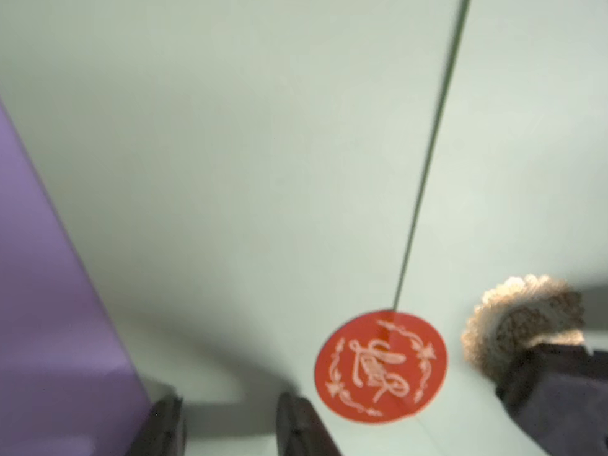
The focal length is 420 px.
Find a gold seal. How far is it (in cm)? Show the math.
Location: (528, 311)
Edge pixels: (463, 346), (581, 296)
Size in pixels = √((581 - 463)² + (346 - 296)²) = 128 px
Physical size ≈ 2.9 cm
Distance from the camera = focal length · physical size / size in pixels = 420 · 2.9 / 128 = 9.5 cm
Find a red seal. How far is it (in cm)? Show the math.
Location: (383, 357)
Edge pixels: (316, 388), (444, 345)
Size in pixels = √((444 - 316)² + (388 - 345)²) = 135 px
Physical size ≈ 3.0 cm
Distance from the camera = focal length · physical size / size in pixels = 420 · 3.0 / 135 = 9.3 cm
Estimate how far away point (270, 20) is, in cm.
6.9
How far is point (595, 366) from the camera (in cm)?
8.1
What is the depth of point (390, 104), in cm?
7.5
